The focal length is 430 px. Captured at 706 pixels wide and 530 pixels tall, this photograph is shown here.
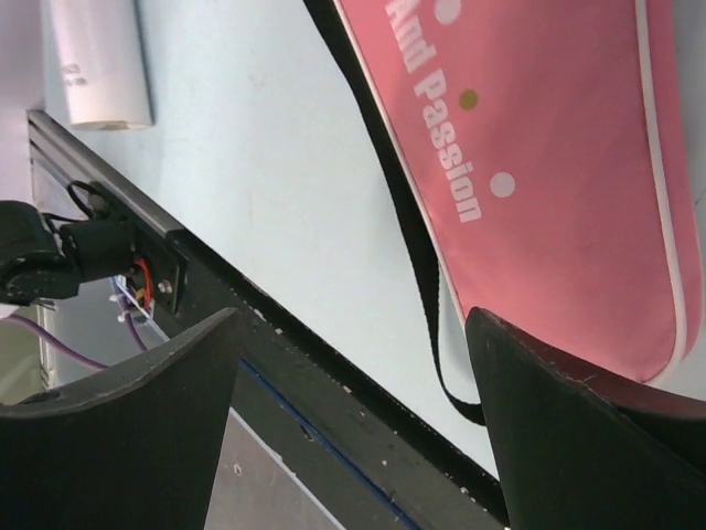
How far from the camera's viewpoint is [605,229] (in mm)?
168

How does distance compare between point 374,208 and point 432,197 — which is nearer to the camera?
point 432,197

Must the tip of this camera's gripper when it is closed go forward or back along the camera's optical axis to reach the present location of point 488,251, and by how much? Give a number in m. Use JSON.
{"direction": "forward", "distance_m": 0.052}

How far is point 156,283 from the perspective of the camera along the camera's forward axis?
0.45m

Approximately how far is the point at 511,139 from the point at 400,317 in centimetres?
13.6

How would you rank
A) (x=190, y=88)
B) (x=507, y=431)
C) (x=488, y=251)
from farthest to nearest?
(x=190, y=88), (x=488, y=251), (x=507, y=431)

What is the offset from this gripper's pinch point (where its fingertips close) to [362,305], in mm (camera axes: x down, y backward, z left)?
(13, -145, -6)

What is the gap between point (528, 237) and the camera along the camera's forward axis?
185 millimetres

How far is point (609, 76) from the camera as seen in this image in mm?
160

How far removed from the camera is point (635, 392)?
0.07m

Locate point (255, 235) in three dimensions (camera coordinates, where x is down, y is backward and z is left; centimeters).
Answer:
(-2.2, -35.1, 8.1)

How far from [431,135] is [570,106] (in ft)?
0.20

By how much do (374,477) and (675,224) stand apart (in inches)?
10.23

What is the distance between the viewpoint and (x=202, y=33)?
338 millimetres

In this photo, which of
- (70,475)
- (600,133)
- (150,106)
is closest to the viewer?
(70,475)

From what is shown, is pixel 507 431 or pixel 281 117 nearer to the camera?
pixel 507 431

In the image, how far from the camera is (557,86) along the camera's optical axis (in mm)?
166

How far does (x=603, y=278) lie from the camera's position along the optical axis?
173mm

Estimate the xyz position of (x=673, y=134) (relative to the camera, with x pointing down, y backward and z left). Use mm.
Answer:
(-47, -156, -117)

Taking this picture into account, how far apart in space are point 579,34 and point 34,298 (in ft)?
1.46

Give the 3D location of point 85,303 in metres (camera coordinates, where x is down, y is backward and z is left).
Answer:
(0.060, -0.619, 0.391)

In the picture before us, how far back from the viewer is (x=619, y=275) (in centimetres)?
16.9

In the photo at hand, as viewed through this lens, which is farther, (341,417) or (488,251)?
(341,417)

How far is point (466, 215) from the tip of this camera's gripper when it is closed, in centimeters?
8.6

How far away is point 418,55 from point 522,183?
0.248 ft

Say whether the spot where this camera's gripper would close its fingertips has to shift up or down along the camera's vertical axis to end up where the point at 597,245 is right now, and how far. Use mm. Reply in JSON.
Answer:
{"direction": "up", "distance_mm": 23}

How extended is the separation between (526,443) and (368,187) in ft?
0.64
